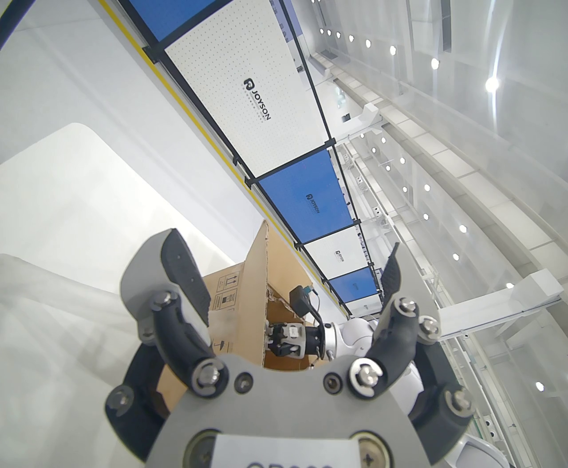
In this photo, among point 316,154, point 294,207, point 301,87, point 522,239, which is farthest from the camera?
point 522,239

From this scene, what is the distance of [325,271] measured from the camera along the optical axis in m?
4.143

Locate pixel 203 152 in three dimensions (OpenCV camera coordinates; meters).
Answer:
(-0.807, -0.752, 1.929)

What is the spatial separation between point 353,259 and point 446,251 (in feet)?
19.205

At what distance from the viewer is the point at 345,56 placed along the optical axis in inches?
415.04

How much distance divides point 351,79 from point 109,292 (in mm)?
12682

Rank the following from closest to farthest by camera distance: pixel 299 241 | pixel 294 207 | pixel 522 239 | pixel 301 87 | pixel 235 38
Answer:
pixel 235 38 → pixel 301 87 → pixel 294 207 → pixel 299 241 → pixel 522 239

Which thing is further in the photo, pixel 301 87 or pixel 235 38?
pixel 301 87

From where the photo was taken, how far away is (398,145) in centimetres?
855.3

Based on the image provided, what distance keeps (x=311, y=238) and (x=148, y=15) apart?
3008 mm

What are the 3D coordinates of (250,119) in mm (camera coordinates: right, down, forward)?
(-404, -1167, 2135)

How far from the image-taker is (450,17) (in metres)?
5.641

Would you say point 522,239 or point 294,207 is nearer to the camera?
point 294,207

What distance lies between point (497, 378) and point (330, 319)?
707.9 cm

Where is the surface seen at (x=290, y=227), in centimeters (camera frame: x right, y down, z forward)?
(1.1, -9.7, 324.7)

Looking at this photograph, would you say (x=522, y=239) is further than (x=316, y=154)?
Yes

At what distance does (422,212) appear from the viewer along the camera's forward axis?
8.355 metres

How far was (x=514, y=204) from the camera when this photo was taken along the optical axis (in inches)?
219.84

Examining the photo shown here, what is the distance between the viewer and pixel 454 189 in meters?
6.976

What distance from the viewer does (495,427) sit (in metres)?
5.764

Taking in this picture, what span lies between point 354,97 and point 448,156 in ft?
16.294

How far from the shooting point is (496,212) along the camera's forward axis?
18.636 ft

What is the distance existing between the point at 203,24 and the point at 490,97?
766.6 cm
